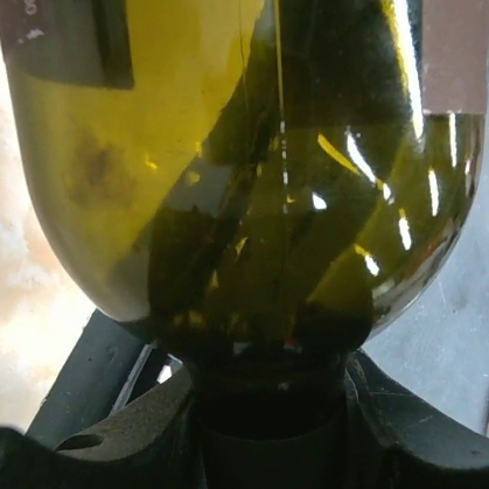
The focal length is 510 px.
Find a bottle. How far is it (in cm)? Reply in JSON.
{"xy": [249, 175], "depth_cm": 5.9}
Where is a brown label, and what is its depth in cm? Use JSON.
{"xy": [15, 34], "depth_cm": 6.0}
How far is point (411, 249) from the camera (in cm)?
7.3
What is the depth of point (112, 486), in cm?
4.8
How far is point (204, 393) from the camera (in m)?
0.084
